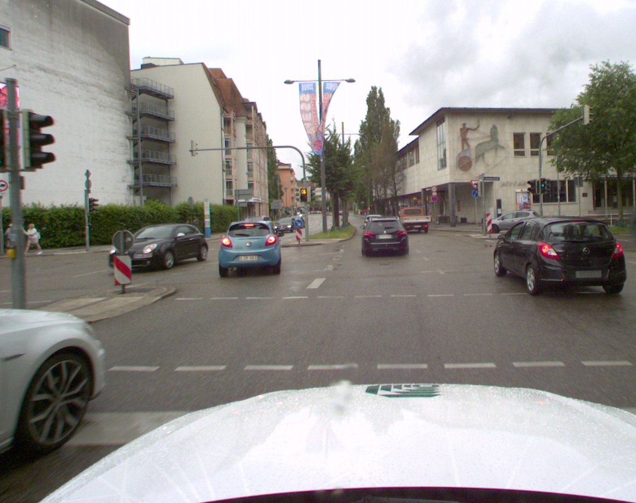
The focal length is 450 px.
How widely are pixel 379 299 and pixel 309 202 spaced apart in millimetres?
18502

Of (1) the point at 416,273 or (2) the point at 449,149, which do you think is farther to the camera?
(2) the point at 449,149

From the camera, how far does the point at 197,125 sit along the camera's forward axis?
202ft

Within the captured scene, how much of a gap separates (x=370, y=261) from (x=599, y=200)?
36197 mm

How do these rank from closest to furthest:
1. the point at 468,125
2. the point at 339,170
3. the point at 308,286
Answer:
1. the point at 308,286
2. the point at 339,170
3. the point at 468,125

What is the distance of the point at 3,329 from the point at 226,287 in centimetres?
795

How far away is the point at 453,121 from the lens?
36.4 meters

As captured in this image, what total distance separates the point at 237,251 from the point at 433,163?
33086mm

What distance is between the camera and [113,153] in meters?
55.5

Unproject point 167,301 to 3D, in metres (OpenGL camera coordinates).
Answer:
(-2.84, -0.92, -9.63)

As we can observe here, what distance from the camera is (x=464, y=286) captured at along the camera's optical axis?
9.25 metres

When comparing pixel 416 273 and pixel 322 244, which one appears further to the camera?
pixel 322 244

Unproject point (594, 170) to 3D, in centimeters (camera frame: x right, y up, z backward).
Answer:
(1582, 448, -2314)

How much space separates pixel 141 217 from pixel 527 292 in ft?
105

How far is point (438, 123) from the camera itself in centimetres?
3897

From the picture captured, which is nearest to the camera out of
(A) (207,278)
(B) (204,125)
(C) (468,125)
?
(A) (207,278)

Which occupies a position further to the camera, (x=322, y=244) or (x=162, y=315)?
(x=322, y=244)

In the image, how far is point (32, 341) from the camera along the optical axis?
3355 millimetres

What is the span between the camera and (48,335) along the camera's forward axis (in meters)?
3.49

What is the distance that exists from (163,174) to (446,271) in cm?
5794

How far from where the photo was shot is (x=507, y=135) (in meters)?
36.5

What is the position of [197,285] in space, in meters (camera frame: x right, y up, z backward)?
(-2.75, -0.77, -11.51)

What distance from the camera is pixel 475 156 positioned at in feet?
120
